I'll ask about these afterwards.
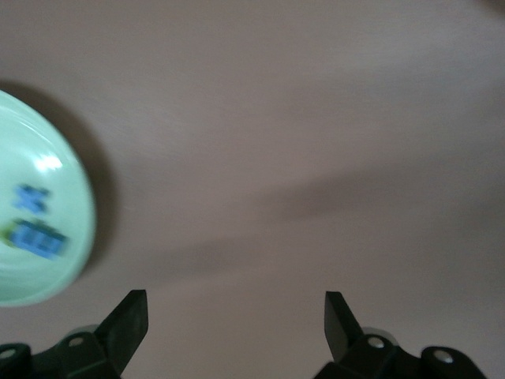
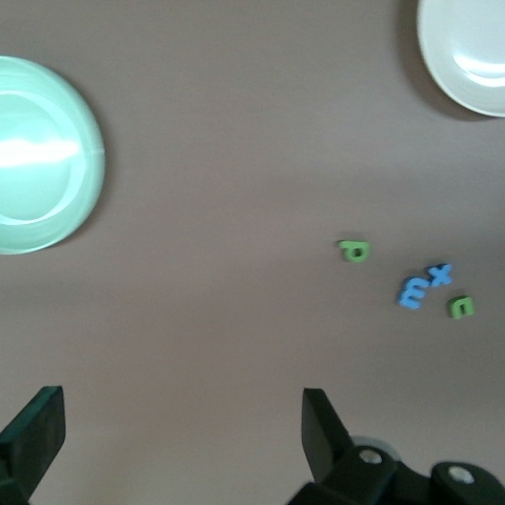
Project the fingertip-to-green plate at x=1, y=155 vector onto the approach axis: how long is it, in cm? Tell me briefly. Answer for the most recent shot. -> The green plate at x=1, y=155: 28.9 cm.
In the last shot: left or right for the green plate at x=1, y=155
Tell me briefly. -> Confirmed: left.
